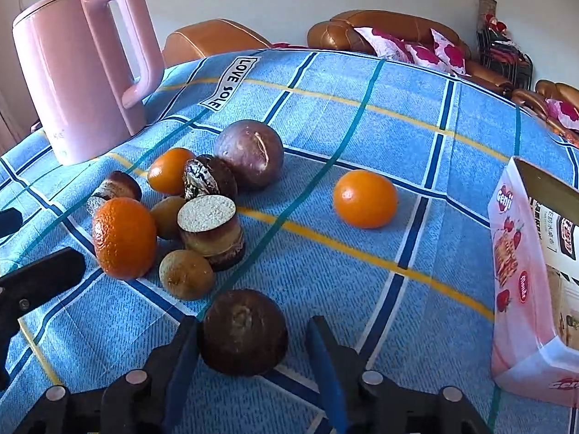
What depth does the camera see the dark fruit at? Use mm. About 104 millimeters.
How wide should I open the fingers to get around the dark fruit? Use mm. About 34 millimeters.
